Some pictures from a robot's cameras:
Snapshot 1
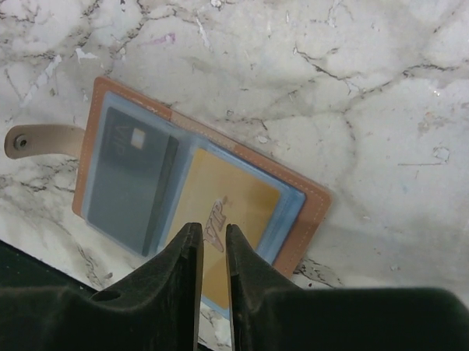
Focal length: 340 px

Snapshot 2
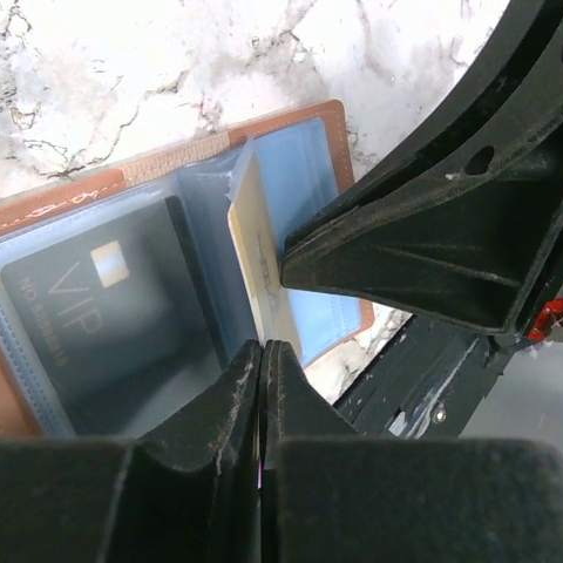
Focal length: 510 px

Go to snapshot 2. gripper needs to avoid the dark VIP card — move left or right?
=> right
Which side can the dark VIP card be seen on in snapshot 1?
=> left
